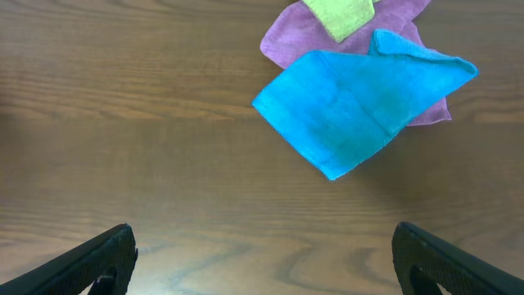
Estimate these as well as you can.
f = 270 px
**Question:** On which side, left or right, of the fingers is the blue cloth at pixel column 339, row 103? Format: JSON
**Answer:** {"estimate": "right"}

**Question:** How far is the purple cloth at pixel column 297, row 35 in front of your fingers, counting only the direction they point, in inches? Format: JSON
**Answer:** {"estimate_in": 15.6}

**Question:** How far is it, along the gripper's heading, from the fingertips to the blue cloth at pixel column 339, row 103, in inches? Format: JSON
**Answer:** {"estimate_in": 12.0}

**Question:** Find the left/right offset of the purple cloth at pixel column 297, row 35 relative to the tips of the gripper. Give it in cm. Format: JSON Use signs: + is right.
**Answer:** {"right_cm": 5.9}

